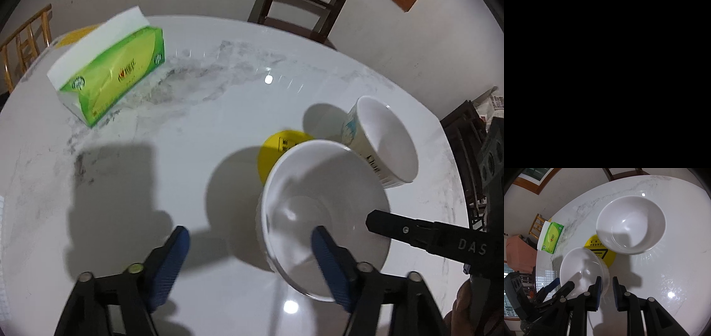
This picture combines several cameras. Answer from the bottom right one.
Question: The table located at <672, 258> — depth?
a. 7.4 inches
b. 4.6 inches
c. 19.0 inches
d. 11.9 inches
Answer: b

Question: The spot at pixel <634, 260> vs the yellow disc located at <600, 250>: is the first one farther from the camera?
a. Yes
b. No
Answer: b

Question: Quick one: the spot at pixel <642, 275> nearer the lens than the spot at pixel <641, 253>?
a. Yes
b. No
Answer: b

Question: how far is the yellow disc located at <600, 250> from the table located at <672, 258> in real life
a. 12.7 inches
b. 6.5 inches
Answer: b

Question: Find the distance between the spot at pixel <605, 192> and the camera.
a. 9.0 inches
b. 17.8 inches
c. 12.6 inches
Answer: a

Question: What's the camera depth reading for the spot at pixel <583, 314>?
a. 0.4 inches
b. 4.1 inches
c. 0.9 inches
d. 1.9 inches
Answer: d

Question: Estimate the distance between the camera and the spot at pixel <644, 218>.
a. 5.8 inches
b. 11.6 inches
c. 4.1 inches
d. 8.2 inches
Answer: a

